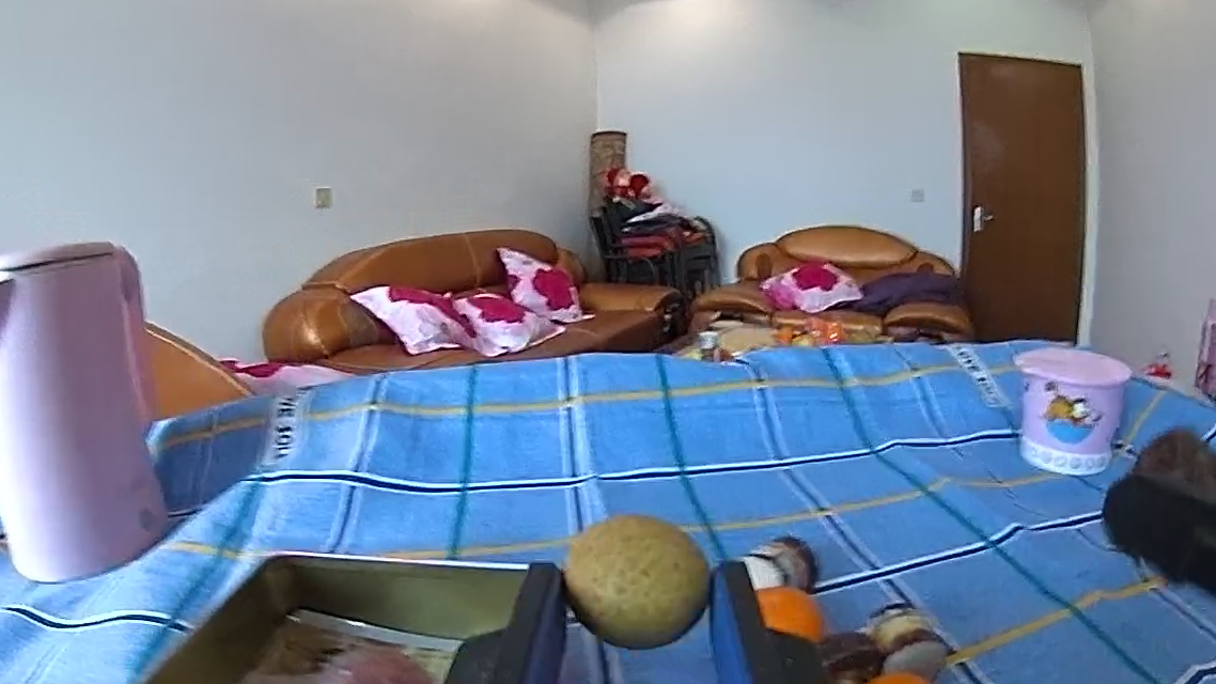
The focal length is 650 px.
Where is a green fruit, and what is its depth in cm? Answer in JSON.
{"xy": [634, 571], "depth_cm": 11.2}
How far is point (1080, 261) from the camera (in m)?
3.519
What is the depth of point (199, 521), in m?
0.368
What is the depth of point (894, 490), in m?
0.427
